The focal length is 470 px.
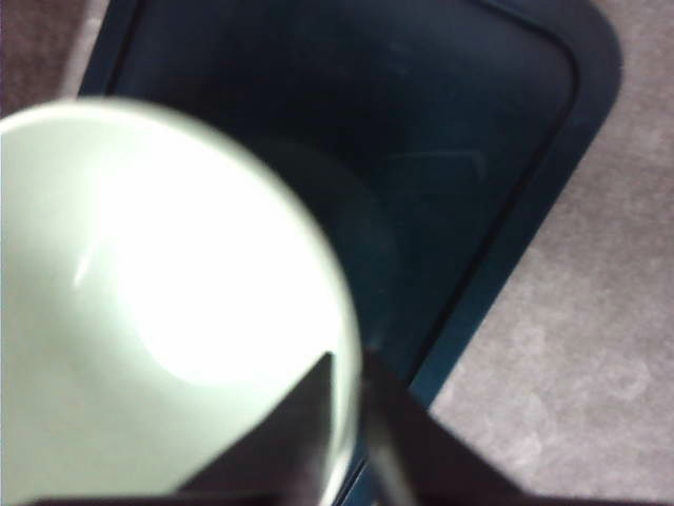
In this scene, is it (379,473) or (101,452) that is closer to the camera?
(379,473)

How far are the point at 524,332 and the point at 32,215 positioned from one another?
15.9 cm

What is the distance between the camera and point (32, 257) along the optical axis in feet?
0.49

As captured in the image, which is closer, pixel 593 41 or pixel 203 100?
pixel 593 41

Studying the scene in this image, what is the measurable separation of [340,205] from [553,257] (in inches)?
2.82

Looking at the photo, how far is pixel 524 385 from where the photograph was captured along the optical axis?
0.537 feet

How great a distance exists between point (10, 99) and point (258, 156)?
101mm

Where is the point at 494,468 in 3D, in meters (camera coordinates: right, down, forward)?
(0.023, 0.033, 0.073)

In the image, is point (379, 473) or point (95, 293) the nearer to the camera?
point (379, 473)

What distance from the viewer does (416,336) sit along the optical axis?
0.536 feet

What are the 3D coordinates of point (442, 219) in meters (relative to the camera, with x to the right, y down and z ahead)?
(0.032, -0.010, 0.156)

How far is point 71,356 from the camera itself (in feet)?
0.54

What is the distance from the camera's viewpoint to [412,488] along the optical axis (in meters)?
0.07

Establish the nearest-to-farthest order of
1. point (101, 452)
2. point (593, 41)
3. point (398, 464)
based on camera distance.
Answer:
point (398, 464) < point (593, 41) < point (101, 452)

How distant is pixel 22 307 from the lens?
153 millimetres

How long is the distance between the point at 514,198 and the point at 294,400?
96mm

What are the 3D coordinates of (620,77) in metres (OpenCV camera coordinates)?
(0.079, -0.050, 0.138)

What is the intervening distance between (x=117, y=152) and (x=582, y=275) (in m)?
0.15

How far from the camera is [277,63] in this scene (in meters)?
0.16

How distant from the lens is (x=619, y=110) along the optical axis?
14.5cm

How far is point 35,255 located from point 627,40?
19.2cm

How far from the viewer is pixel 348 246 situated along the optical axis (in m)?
0.16

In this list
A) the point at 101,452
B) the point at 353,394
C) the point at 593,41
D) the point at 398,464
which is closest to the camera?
the point at 398,464
